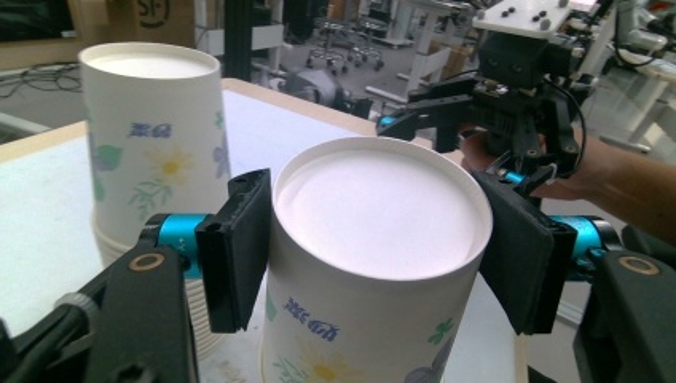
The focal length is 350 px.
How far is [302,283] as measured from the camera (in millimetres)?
82

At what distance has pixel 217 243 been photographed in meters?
0.07

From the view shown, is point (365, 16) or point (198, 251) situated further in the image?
point (365, 16)

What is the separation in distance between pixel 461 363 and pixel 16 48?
9.182 ft

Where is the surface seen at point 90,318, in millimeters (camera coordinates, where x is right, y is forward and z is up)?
(-43, 59, -22)

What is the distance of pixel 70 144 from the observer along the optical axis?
0.39 m

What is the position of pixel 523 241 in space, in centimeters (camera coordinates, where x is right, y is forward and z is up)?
(4.3, 8.0, -1.2)

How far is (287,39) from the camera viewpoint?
12.362 ft

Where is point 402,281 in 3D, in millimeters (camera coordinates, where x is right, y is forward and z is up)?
(14, 73, -19)

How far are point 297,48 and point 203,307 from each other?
382.2 centimetres

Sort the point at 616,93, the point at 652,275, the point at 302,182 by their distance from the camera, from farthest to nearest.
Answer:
the point at 616,93 → the point at 302,182 → the point at 652,275

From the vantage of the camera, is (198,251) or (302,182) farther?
(302,182)

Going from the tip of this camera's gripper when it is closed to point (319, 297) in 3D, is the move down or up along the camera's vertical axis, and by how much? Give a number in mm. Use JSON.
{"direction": "down", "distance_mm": 17}

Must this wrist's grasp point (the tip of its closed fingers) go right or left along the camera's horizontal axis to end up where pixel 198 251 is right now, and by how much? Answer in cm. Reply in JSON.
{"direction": "left", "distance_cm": 4.0}

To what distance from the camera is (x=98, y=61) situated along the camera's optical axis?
0.447 ft

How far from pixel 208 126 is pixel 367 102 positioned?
1925 mm

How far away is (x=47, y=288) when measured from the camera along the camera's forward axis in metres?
0.24

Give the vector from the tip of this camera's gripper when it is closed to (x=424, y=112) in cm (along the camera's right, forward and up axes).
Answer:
(5.6, 14.8, 6.7)

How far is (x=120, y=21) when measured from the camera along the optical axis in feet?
7.11

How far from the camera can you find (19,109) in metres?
1.67

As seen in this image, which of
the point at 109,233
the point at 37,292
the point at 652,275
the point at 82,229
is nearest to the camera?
the point at 652,275

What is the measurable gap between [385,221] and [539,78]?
203mm

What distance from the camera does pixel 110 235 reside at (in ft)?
0.53

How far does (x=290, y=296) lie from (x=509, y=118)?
21.7 cm

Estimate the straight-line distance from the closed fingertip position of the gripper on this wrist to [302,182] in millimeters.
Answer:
27

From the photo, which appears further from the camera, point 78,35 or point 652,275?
point 78,35

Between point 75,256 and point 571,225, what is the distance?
0.33 meters
